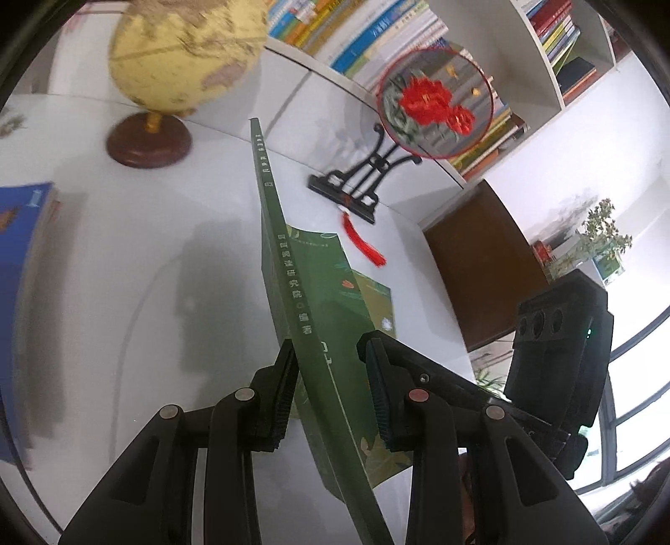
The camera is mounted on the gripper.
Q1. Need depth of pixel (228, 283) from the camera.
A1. 25.3 centimetres.

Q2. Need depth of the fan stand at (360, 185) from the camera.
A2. 44.9 centimetres.

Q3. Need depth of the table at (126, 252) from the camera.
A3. 19.1 centimetres.

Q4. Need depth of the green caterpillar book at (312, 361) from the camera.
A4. 9.2 centimetres.

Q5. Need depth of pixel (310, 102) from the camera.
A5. 36.5 centimetres.

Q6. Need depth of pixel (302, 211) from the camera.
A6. 39.4 centimetres.

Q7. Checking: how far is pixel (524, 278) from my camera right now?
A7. 44.9 centimetres.

